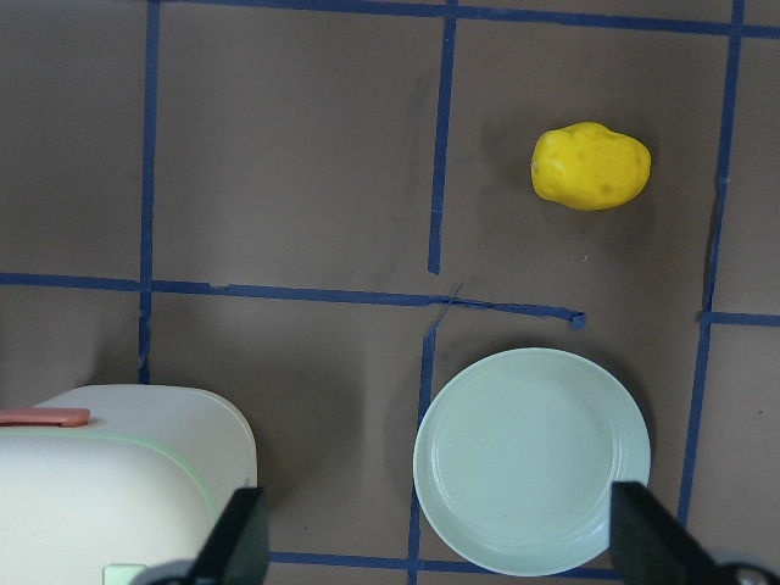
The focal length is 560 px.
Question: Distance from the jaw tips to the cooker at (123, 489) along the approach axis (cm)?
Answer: Something like 14.5cm.

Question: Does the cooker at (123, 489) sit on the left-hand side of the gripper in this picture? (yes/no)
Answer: Yes

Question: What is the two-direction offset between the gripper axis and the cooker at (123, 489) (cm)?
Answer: Move the gripper 16.0cm to the left and 6.3cm down.

